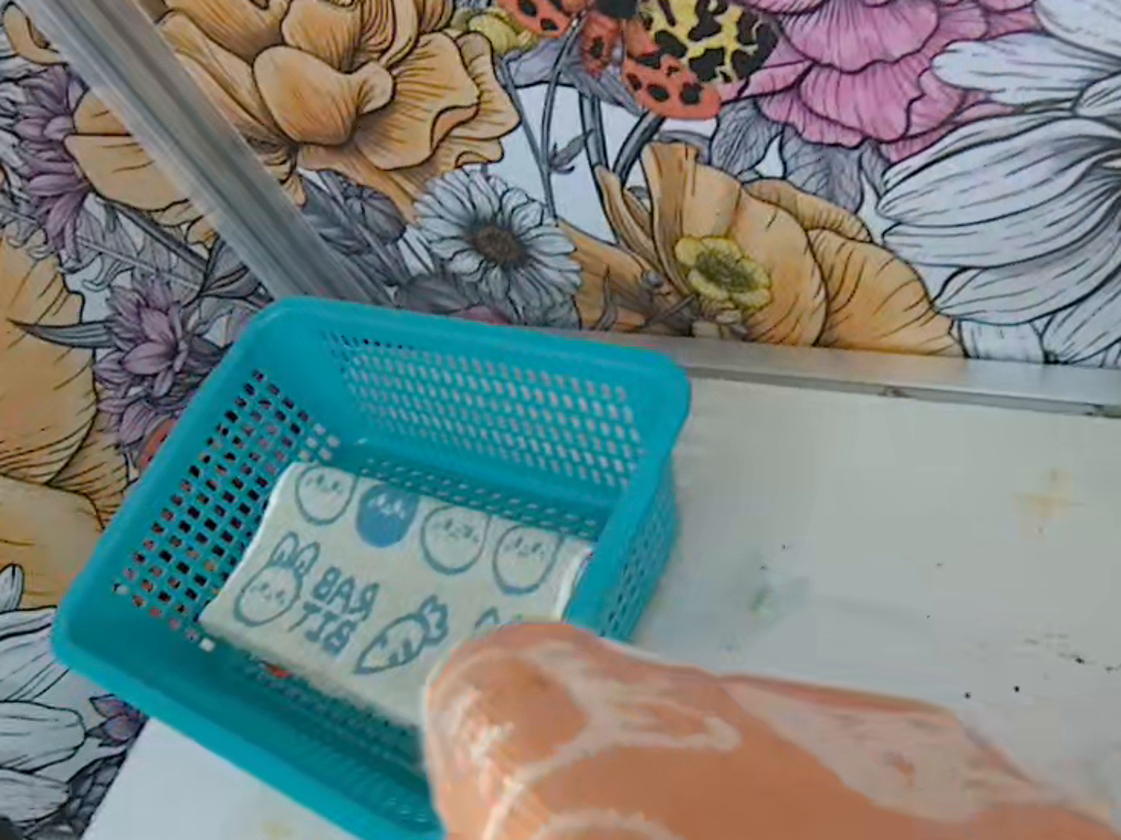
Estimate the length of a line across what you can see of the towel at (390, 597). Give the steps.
Real span ~ 12.5 cm
Opposite edges: (348, 700), (431, 498)
Span in the image = sqrt((431 - 348)**2 + (700 - 498)**2) = 218 px
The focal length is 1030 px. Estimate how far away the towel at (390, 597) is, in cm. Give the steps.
Distance from the camera = focal length * real span / span in the image = 1030 * 12.5 / 218 = 59.1 cm
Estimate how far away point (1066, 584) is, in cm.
48.7
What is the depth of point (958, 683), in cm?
48.5
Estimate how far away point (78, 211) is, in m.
0.667
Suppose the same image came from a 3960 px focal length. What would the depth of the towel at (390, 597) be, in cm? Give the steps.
Distance from the camera = focal length * real span / span in the image = 3960 * 12.5 / 218 = 227.1 cm
